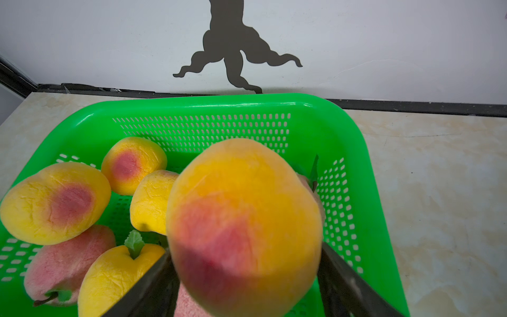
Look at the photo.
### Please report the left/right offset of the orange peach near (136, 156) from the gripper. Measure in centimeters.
left 14.3

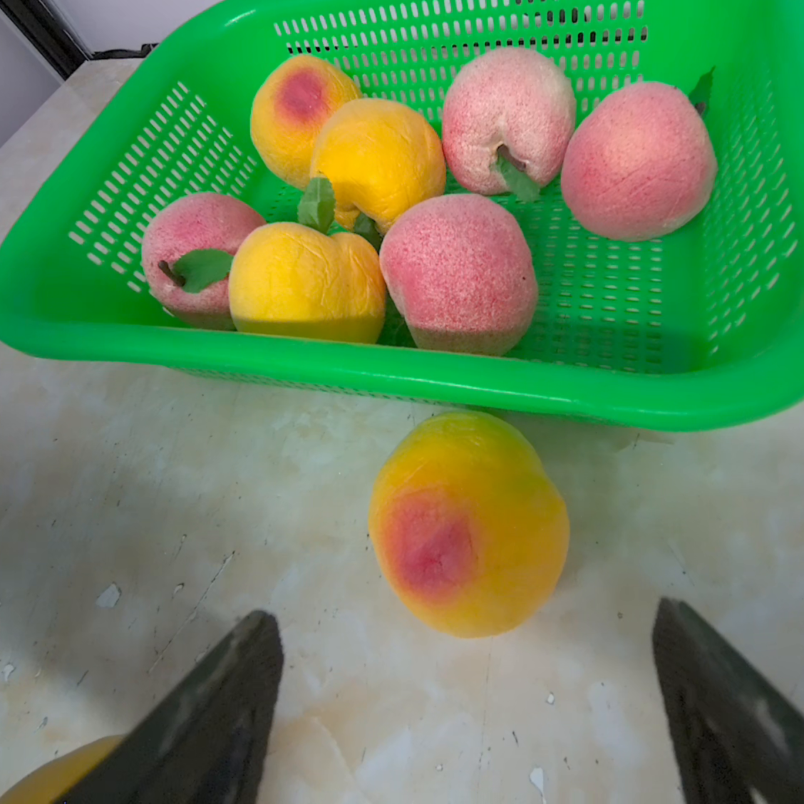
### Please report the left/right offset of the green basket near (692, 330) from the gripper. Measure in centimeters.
right 11.3

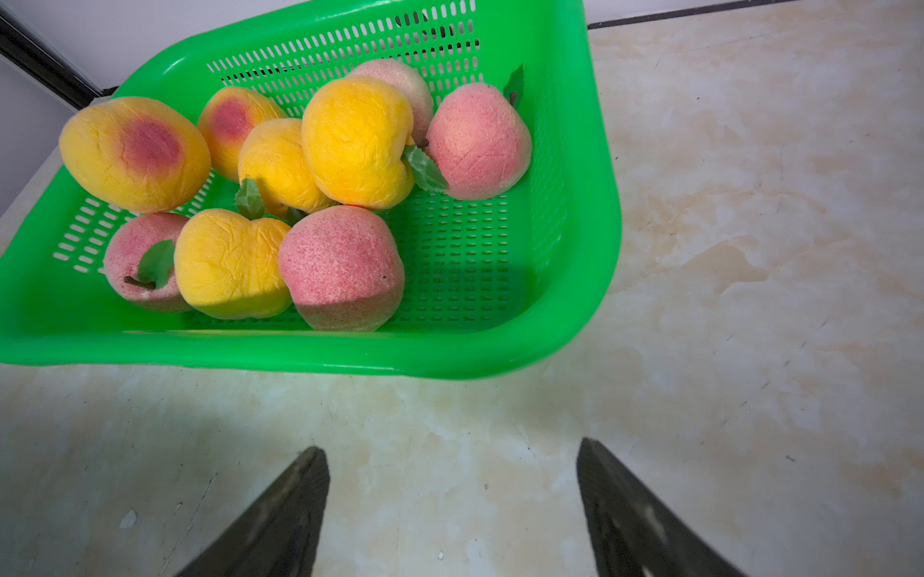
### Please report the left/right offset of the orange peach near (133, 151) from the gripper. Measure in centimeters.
left 21.1

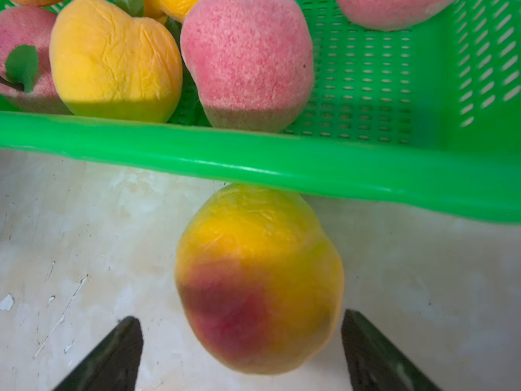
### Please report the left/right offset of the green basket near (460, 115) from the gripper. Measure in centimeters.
right 12.1

